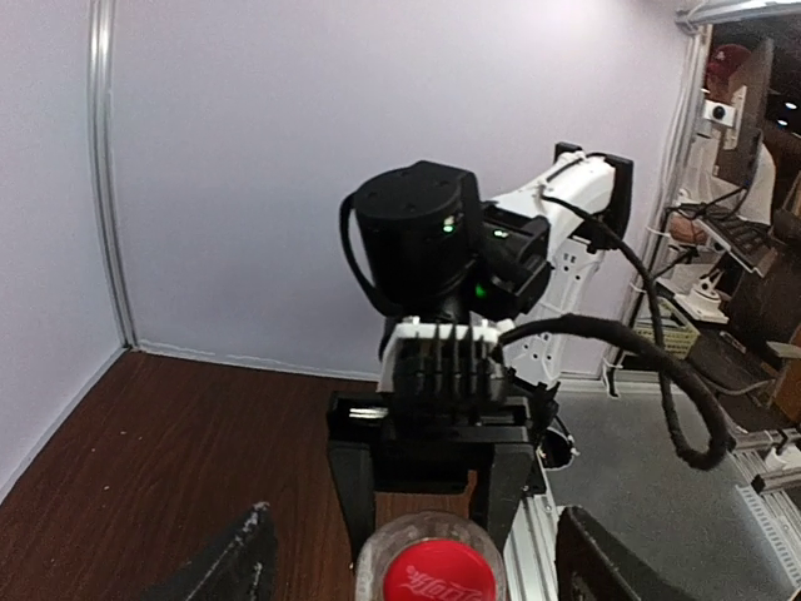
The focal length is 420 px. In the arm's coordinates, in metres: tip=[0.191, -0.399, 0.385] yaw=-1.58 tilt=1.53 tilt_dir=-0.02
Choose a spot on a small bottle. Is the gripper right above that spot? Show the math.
Small bottle: pixel (429, 556)
Going straight down, the gripper lands at: (413, 550)
Gap right in the picture ~ 0.004 m
Gap up in the picture ~ -0.002 m
Picture right, in the arm's axes = (cos(yaw), sin(yaw)) = (cos(-1.58), sin(-1.58)) = (-0.009, -1.000)
Picture up, in the arm's axes = (-sin(yaw), cos(yaw)) = (1.000, -0.009)
Move = gap right * picture right + gap up * picture up = 0.004 * (-0.009, -1.000) + (-0.002) * (1.000, -0.009) = (-0.002, -0.004) m
New position = tip + move = (0.191, -0.399) + (-0.002, -0.004) = (0.189, -0.403) m
Length of the move = sqrt((-0.002)**2 + (-0.004)**2) = 0.004 m
Lined up (within 0.02 m)? 0.004 < 0.02, so yes
